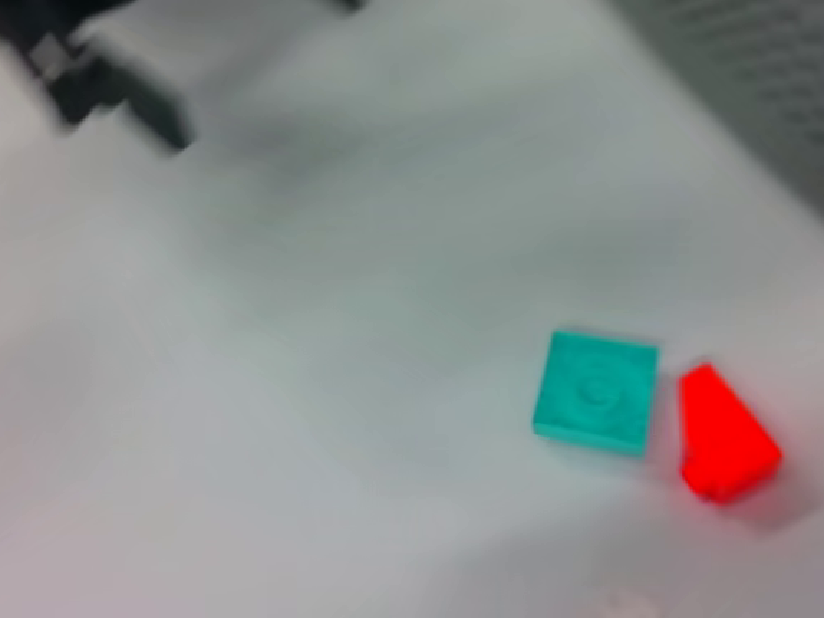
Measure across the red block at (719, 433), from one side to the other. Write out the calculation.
Physical span ≈ 2.3 cm
Opposite edges: (682, 463), (748, 410)
Span in pixels = √((748 - 682)² + (463 - 410)²) = 85 px
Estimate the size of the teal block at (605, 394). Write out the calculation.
Physical span ≈ 3.2 cm
Opposite edges: (542, 384), (652, 402)
Span in pixels = √((652 - 542)² + (402 - 384)²) = 111 px
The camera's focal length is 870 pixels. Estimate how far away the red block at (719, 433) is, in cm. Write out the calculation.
Depth = focal length × physical span / span in pixels = 870 × 2.3 / 85 = 23.5 cm
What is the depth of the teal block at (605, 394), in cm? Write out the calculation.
Depth = focal length × physical span / span in pixels = 870 × 3.2 / 111 = 25.1 cm
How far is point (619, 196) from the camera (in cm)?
30.1
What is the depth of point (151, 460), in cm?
28.3
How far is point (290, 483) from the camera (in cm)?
27.0
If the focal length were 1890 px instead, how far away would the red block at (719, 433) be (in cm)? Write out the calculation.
Depth = focal length × physical span / span in pixels = 1890 × 2.3 / 85 = 51.1 cm
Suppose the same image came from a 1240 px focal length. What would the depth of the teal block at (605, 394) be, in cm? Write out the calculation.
Depth = focal length × physical span / span in pixels = 1240 × 3.2 / 111 = 35.7 cm
